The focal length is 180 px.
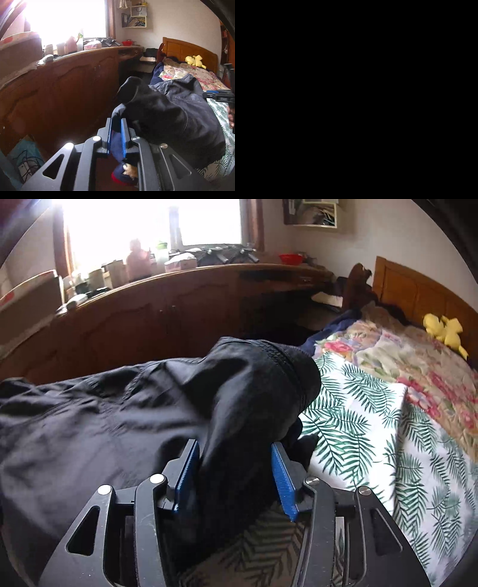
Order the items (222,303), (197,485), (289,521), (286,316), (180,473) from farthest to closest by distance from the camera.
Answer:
(286,316) > (222,303) > (289,521) > (197,485) > (180,473)

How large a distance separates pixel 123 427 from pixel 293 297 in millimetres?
1288

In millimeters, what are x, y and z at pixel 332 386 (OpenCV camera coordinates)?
(230, -24, 384)

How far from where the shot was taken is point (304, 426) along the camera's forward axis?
30.4 cm

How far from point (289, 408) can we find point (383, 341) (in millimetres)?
849

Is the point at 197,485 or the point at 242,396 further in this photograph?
the point at 242,396

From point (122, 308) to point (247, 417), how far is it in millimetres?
627

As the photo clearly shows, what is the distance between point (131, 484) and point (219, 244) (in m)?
1.527

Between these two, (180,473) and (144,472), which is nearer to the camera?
(180,473)

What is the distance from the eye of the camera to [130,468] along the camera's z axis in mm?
107

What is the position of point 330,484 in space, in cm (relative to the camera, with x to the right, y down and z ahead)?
(14.0, 12.6, 21.7)

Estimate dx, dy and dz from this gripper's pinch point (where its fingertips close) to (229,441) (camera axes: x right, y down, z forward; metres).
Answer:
(-0.004, -0.008, -0.017)

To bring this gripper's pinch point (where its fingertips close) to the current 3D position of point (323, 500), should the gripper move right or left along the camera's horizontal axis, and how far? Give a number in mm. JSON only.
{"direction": "right", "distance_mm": 35}

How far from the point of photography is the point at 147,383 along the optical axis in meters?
0.181

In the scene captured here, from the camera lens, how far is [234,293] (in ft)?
2.607

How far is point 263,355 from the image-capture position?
14.1cm

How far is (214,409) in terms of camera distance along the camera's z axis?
130 millimetres

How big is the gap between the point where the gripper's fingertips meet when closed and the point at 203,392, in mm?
50

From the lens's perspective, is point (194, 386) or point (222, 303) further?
point (222, 303)

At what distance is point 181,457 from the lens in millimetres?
94

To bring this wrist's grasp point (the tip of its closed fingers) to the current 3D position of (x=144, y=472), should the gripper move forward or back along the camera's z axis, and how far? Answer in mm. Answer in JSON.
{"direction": "back", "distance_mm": 24}

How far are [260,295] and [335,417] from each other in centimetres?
86.0

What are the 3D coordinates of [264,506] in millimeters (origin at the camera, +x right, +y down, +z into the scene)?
(35, 126, 183)

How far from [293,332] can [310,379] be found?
2.761 feet

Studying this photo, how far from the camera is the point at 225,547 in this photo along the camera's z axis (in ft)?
0.515

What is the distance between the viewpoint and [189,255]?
2.103 ft

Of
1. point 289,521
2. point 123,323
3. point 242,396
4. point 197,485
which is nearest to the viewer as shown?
point 197,485
